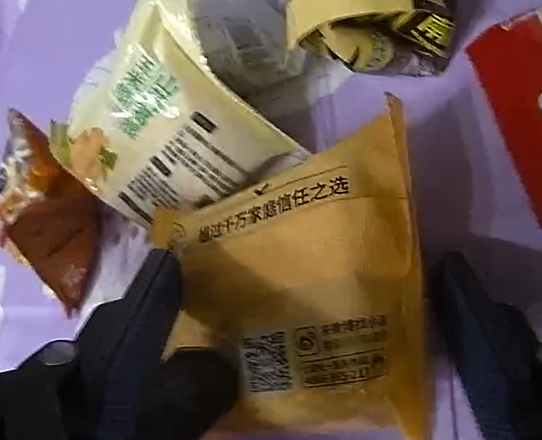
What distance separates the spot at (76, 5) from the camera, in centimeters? 35
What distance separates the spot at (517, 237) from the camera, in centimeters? 11
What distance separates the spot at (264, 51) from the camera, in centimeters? 17
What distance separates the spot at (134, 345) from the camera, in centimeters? 9
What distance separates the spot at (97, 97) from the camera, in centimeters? 16
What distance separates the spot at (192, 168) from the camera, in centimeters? 16
